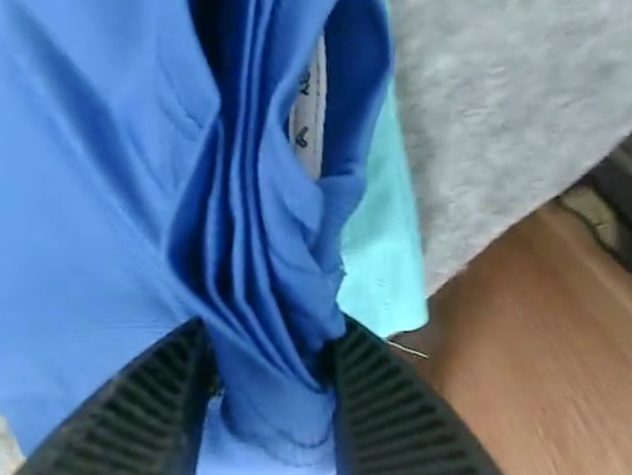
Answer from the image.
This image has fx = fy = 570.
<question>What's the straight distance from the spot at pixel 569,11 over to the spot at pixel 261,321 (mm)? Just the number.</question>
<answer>133</answer>
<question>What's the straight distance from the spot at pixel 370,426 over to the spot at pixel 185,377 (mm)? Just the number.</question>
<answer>36</answer>
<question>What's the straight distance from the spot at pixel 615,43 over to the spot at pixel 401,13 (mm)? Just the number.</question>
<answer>65</answer>
